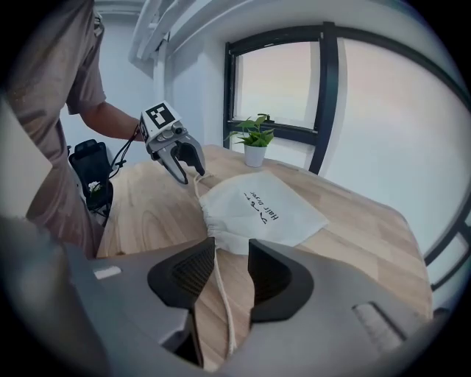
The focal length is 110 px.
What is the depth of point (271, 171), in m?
0.473
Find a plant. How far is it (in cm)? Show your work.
Location: (257, 138)
Opposite edges: (250, 120), (250, 146)
Apparent span = 146 - 120 = 26 px
True span ≈ 11.2 cm
Distance = focal length · true span / apparent span = 110 · 11.2 / 26 = 47.4 cm
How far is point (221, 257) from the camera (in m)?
0.167
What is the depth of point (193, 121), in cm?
100.3
